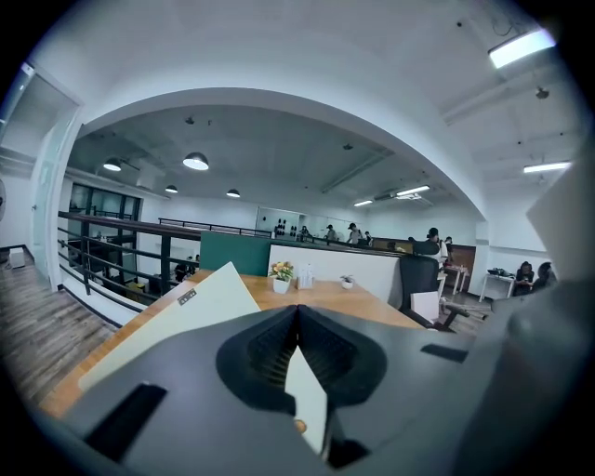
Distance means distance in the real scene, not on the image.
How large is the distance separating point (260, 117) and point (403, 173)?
13.651ft

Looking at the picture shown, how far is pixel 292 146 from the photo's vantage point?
134.46 inches

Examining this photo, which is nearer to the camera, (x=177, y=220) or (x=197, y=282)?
(x=197, y=282)

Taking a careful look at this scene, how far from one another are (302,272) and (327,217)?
5139mm

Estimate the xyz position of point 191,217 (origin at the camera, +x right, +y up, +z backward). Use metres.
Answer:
(-4.095, 0.790, -4.757)

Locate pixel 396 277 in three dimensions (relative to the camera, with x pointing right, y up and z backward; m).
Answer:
(0.860, -0.347, -1.024)

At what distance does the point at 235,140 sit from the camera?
323.6 cm

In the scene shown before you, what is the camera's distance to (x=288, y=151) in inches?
143.28

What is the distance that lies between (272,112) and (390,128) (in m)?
2.370

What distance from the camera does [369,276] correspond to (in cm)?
95.9

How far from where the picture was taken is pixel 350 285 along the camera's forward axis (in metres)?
0.764

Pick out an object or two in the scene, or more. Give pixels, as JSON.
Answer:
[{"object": "small dark label", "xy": [187, 297]}]

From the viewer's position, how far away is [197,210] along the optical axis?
4.789 meters

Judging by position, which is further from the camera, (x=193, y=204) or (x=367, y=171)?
(x=193, y=204)

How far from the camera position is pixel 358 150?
3.105m

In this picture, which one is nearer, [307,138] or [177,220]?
[307,138]

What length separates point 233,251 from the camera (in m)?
0.794

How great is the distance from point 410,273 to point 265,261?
1.157m
